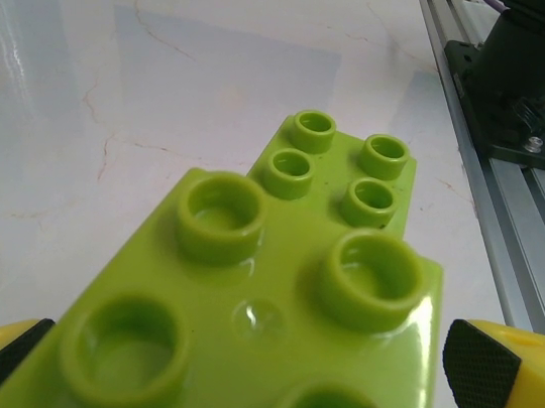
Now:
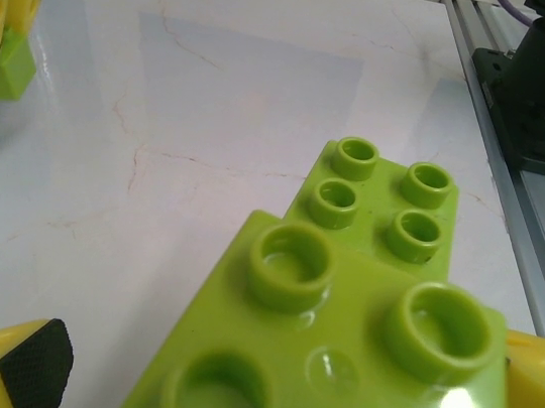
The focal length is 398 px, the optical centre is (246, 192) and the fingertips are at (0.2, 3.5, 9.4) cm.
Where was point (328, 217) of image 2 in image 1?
[282, 187]
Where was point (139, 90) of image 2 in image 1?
[111, 80]
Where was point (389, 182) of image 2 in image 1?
[346, 155]
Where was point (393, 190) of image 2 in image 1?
[350, 163]
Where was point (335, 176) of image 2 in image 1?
[291, 147]
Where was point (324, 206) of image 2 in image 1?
[277, 175]
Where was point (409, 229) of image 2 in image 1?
[364, 198]
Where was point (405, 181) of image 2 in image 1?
[362, 154]
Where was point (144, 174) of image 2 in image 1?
[115, 164]
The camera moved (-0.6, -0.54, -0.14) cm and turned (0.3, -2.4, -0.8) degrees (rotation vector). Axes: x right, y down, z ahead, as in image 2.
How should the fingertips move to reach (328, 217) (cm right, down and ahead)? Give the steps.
Match in image 1: (282, 187)
Lens distortion: small
With the camera's turn undone = (282, 187) rotated by (-0.3, 2.4, 0.8) degrees = (299, 190)
Disparity in x = 299 − 328 = -29 px
Pixels from centre = 299 − 246 = 53 px
Depth = (focal length × move right − pixels from centre × move ahead) ÷ disparity = (398 × (-0.6) − 53 × (-0.14)) ÷ (-29) = (-238.8 − (-7.42)) ÷ (-29) = -231.38 ÷ (-29) = 8.0 cm
Right of the camera = (x − centre x) × depth ÷ focal length = (328 − 246) × 8.0 ÷ 398 = 1.6 cm
Down from the camera = (y − centre y) × depth ÷ focal length = (217 − 192) × 8.0 ÷ 398 = 0.5 cm
Offset = (right, down, depth) − fingertips = (1.6, 0.5, 8.0) − (0.2, 3.5, 9.4) = (1.4, -3.0, -1.4) cm
Would the fingertips close on that exact spot? no
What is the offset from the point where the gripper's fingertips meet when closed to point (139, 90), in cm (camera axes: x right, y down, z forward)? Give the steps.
Match in image 1: (111, 80)
Lens distortion: small
With the camera's turn undone = (111, 80) rotated by (-0.3, 2.4, 0.8) degrees = (131, 82)
Disparity in x = 131 − 139 = -8 px, too small to triangulate
Depth by eye ≈ 30.1 cm
Right of the camera = (x − centre x) × depth ÷ focal length = (139 − 246) × 30.1 ÷ 398 = -8.1 cm
Down from the camera = (y − centre y) × depth ÷ focal length = (90 − 192) × 30.1 ÷ 398 = -7.7 cm
Offset = (right, down, depth) − fingertips = (-8.1, -7.7, 30.1) − (0.2, 3.5, 9.4) = (-8.3, -11.2, 20.7) cm
Would the fingertips close on that exact spot? no
